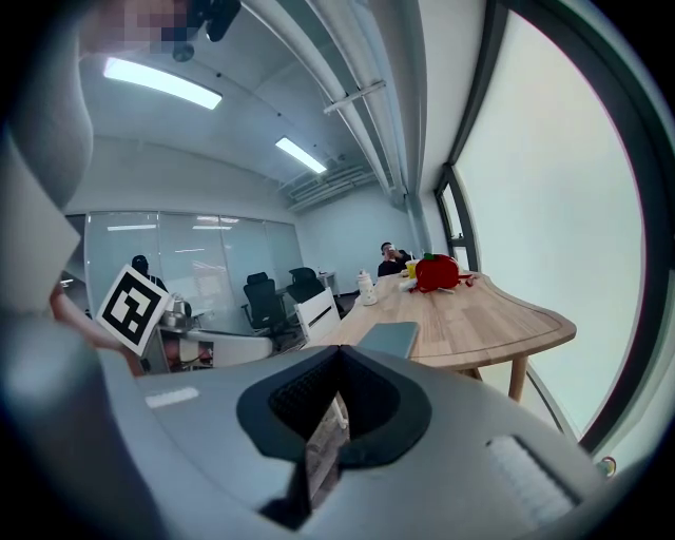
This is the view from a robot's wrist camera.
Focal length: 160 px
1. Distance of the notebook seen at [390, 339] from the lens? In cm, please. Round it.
Roughly 41 cm from the viewpoint.
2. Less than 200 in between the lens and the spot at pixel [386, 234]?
Yes.
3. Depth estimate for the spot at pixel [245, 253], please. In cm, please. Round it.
Maybe 294 cm.
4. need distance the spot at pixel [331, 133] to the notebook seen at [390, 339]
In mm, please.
Best guess: 3303 mm.
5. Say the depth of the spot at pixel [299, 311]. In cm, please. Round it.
Approximately 70 cm.
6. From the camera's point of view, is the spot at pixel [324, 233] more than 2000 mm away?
Yes.
